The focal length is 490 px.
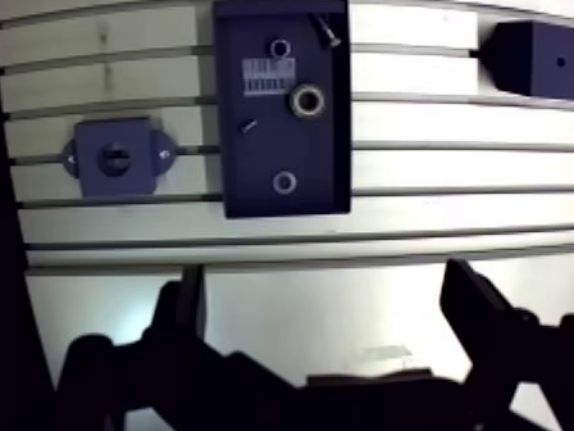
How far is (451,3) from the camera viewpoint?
46.5 centimetres

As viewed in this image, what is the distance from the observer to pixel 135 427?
0.586 metres

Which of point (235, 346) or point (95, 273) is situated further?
point (235, 346)

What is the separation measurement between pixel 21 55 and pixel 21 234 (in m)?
0.200

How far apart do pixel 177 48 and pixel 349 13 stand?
0.173 metres

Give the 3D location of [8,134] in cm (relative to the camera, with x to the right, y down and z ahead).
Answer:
(-29.5, -8.8, 45.8)

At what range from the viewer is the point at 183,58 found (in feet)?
1.488

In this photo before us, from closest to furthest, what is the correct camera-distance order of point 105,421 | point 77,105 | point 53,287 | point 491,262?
point 105,421
point 77,105
point 53,287
point 491,262

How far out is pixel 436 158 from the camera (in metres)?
0.510

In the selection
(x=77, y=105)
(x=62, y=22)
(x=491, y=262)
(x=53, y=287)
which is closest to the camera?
(x=62, y=22)

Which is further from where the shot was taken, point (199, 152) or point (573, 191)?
point (573, 191)

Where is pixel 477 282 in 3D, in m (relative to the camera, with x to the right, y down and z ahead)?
(0.061, 0.021, 0.149)

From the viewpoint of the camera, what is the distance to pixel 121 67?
0.450 meters

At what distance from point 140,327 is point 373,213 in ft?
0.949

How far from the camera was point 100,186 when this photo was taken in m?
0.463

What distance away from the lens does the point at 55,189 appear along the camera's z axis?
484 mm

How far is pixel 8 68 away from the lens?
1.455ft

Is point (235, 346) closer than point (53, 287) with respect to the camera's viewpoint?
No

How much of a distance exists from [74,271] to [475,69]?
0.489 meters

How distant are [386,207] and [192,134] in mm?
217

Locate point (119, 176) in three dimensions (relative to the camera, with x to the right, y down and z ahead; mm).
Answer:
(-163, -39, 462)

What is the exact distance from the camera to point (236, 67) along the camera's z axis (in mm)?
455

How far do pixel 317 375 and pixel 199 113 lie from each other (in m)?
0.336
